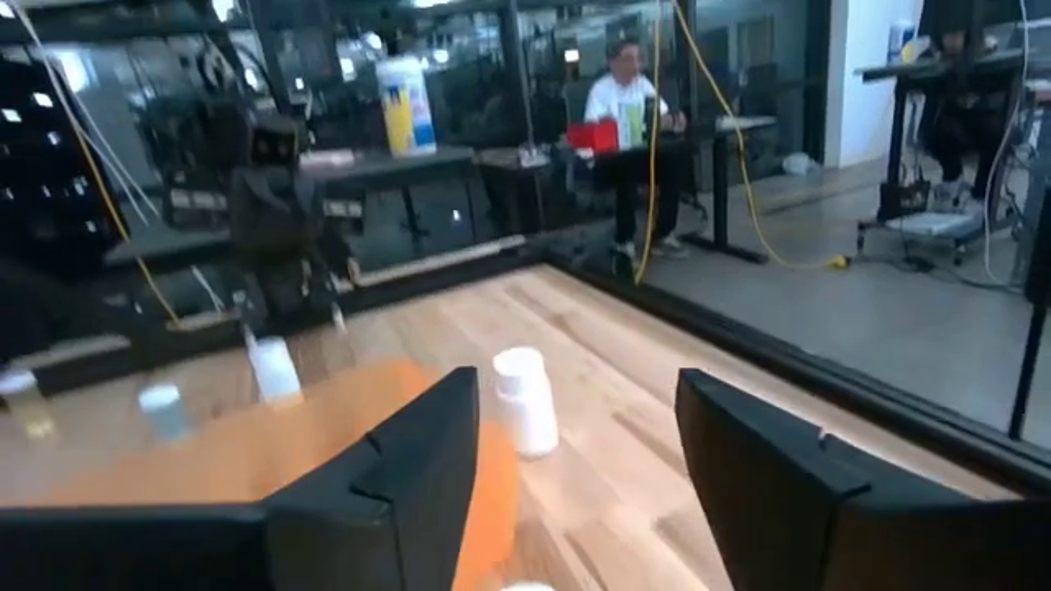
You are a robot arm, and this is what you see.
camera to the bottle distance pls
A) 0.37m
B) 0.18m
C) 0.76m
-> A
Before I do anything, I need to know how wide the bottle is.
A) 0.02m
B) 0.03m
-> B
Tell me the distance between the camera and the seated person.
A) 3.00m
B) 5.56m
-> A
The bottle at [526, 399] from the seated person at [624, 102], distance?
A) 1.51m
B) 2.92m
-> B
